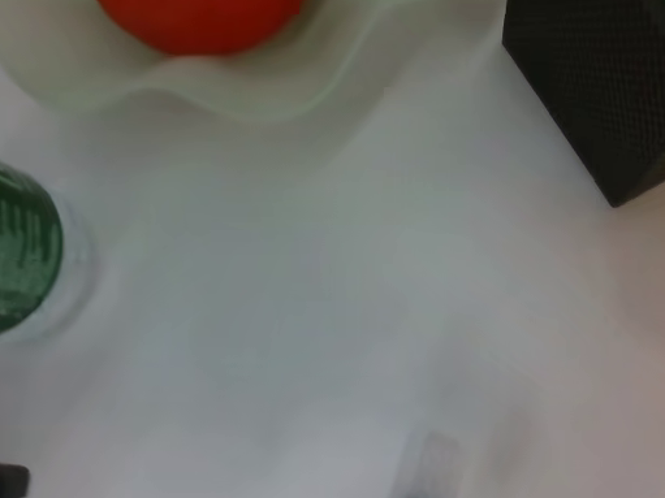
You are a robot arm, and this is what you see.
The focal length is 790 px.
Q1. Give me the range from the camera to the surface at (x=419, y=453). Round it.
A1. Maybe 0.25 meters.

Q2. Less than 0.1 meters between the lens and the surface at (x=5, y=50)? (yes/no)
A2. no

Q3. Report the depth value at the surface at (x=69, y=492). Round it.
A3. Around 0.27 meters.

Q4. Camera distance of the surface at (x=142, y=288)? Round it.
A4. Around 0.28 meters.

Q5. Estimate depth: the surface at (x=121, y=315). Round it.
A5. Depth: 0.28 meters.

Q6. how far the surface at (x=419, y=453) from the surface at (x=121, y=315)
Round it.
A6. It comes to 0.11 meters.

